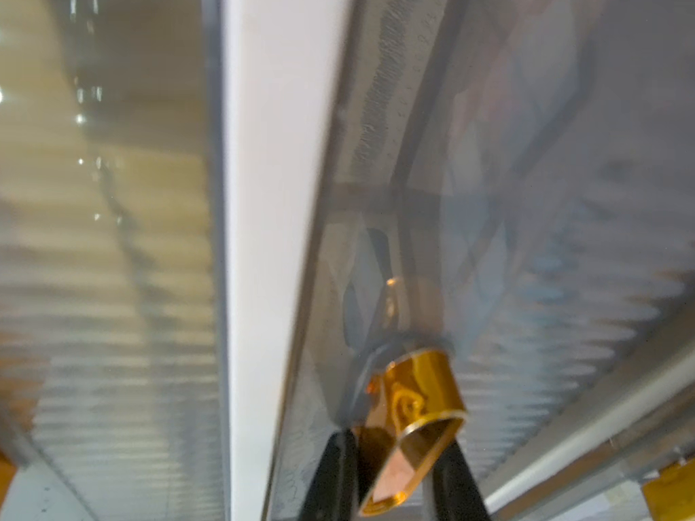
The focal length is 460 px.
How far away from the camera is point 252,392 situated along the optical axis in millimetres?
88

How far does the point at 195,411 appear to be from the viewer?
10.0 centimetres

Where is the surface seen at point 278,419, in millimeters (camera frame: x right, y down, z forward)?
(-13, 29, 97)

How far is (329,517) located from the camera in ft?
0.24

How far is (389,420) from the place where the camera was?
0.267ft

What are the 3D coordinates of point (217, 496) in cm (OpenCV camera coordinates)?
(-3.4, 5.8, 13.5)

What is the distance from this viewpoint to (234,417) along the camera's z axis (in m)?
0.10

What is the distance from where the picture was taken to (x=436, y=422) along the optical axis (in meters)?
0.08

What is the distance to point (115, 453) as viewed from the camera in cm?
11.2

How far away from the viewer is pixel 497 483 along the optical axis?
0.440 ft

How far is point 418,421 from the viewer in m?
0.08
